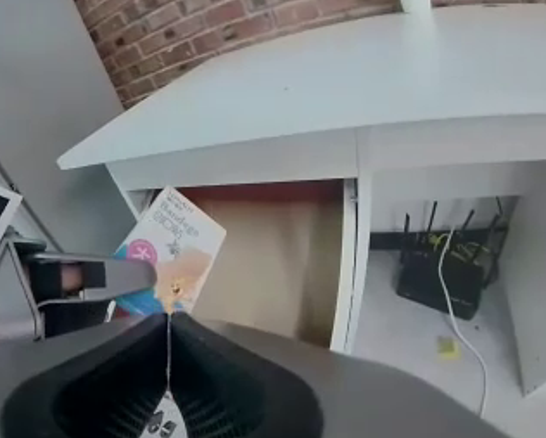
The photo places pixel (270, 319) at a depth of 36.4 cm.
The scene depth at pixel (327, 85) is 22.2 cm.
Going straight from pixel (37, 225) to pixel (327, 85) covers 62.8 cm.
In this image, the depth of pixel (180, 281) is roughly 23.8 cm.
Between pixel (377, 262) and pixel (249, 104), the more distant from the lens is pixel (377, 262).
